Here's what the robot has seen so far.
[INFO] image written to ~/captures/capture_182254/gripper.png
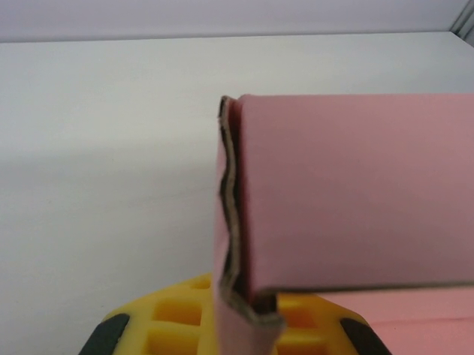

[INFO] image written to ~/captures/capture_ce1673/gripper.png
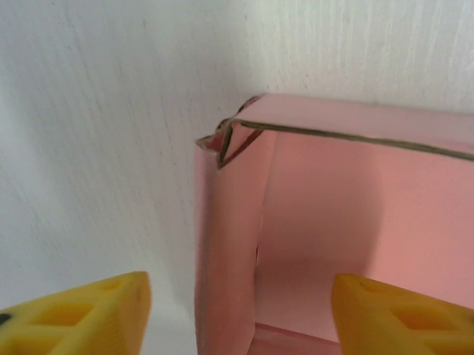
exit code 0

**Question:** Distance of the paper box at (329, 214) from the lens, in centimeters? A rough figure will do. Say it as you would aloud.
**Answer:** ten centimetres

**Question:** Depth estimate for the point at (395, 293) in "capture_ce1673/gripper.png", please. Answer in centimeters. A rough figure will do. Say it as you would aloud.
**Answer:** seven centimetres

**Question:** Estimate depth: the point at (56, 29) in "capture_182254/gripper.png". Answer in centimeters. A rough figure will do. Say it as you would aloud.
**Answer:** forty centimetres

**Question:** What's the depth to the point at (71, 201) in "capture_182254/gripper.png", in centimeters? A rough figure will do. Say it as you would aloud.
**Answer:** twenty-four centimetres

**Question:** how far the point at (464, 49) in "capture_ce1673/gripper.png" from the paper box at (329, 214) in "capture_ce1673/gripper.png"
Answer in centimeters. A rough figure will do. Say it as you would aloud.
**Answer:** six centimetres

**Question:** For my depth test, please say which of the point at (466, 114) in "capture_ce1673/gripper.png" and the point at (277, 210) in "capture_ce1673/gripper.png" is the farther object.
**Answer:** the point at (277, 210) in "capture_ce1673/gripper.png"

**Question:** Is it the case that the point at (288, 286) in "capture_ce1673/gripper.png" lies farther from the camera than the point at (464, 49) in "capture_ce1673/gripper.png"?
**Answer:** yep

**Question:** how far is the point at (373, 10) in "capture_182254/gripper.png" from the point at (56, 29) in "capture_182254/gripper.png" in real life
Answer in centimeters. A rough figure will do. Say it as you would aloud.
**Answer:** fifty-one centimetres

